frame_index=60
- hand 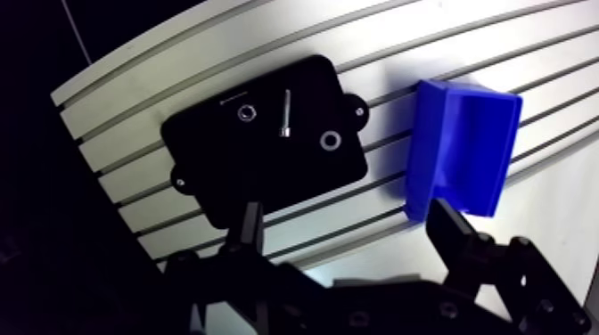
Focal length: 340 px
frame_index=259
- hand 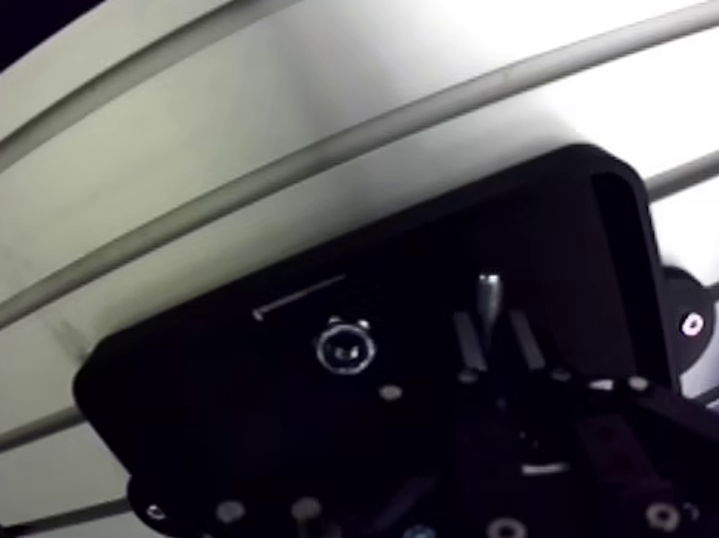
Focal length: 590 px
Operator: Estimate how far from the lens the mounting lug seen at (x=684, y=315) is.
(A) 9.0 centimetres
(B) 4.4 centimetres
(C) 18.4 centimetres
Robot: C
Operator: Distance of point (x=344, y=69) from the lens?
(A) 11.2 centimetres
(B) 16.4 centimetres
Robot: B
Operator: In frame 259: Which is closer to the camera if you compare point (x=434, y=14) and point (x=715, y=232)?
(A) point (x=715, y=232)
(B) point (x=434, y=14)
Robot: B
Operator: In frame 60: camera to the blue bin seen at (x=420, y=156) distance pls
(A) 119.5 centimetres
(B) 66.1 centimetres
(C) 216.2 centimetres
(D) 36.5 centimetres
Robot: D
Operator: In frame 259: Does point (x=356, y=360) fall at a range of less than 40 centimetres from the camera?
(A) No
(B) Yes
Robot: B
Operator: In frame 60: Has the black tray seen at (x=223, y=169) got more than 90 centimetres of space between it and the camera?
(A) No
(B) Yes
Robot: A
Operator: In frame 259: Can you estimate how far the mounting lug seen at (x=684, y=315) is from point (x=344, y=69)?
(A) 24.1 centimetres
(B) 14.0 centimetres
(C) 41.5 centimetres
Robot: B
